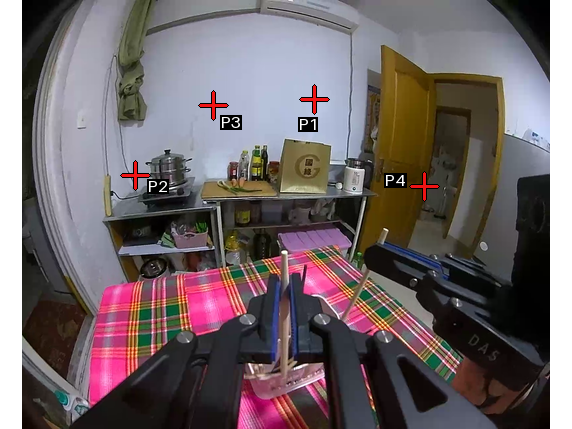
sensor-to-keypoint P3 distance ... 121 cm
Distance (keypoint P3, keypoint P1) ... 79 cm
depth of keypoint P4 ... 171 cm
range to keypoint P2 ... 122 cm
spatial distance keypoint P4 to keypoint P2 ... 265 cm
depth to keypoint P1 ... 138 cm
